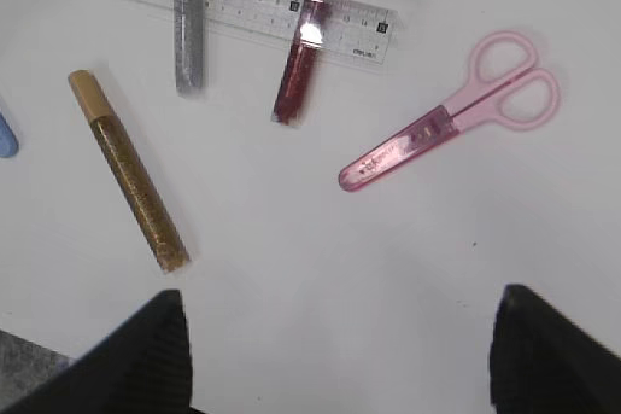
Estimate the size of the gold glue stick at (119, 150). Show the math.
Real size ~ 13.0 cm
Edges: (80, 72), (178, 268)
Size in pixels = sqrt((178 - 80)**2 + (268 - 72)**2) = 219 px
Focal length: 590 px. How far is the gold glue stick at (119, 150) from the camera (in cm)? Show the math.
Distance from the camera = focal length * real size / size in pixels = 590 * 13.0 / 219 = 35.0 cm
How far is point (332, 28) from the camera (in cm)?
31.6
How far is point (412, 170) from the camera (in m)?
0.318
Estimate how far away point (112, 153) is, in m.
0.341
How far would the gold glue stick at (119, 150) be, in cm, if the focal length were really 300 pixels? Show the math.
Distance from the camera = focal length * real size / size in pixels = 300 * 13.0 / 219 = 17.8 cm
